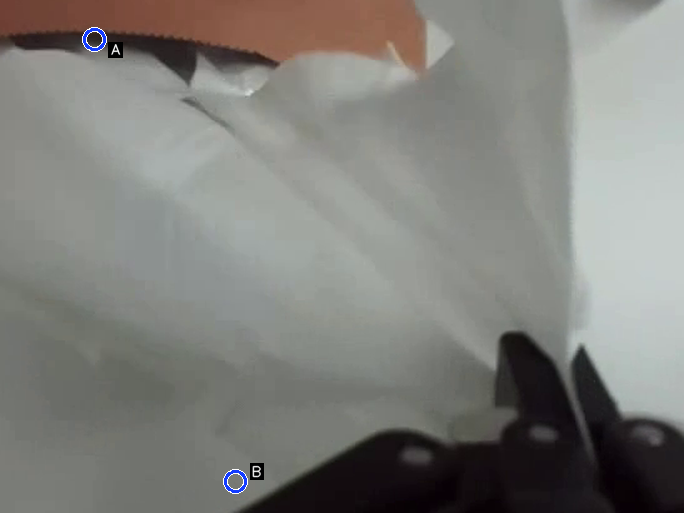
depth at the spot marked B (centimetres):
55
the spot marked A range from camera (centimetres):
30
